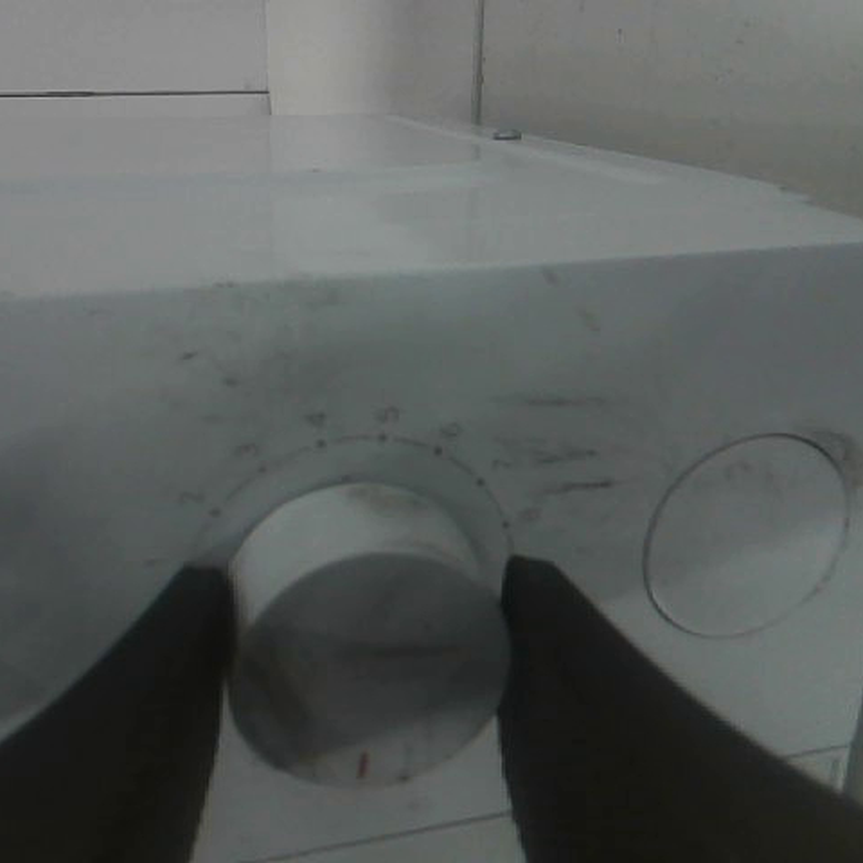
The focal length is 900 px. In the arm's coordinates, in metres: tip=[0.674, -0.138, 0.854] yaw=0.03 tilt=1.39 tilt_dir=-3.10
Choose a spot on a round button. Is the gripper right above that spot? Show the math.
Round button: pixel (748, 534)
Going straight down, the gripper lands at: (356, 630)
Offset right in the picture ≈ -0.009 m, after correcting for the viewing angle (in raw pixels, the point is right of the landing spot)
Offset up in the picture ≈ 0.003 m
Picture right, in the arm's axes = (cos(yaw), sin(yaw)) = (cos(0.03), sin(0.03)) = (1.000, 0.030)
Picture up, in the arm's axes = (-sin(yaw), cos(yaw)) = (-0.030, 1.000)
Move = offset right * picture right + offset up * picture up = -0.009 * (1.000, 0.030) + 0.003 * (-0.030, 1.000) = (-0.009, 0.003) m
Goal = tip + move = (0.674, -0.138) + (-0.009, 0.003) = (0.665, -0.135) m
Distance to move = sqrt((-0.009)^2 + 0.003^2) = 0.009 m
Lined up (within 0.02 m)? 0.009 < 0.02, so yes
